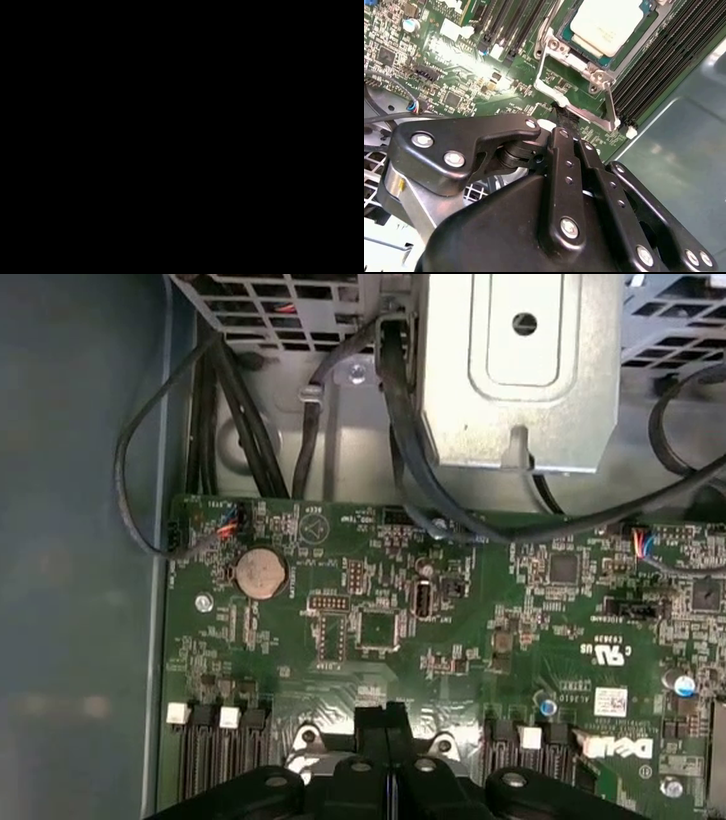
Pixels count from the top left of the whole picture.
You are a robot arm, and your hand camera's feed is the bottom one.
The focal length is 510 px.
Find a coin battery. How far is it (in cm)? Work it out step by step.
Location: (259, 572)
Edges: (242, 591), (278, 554)
Size in pixels = sqrt((278 - 242)^2 + (591 - 554)^2) = 52 px
Physical size ≈ 2.1 cm
Depth = focal length * physical size / size in pixels = 510 * 2.1 / 52 = 20.6 cm
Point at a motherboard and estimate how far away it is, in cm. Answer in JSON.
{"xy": [458, 589], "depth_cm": 20.2}
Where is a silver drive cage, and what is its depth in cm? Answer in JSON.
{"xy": [520, 347], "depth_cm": 12.4}
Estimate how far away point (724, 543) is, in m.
0.203
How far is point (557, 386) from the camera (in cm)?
12.4
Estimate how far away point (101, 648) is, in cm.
16.6
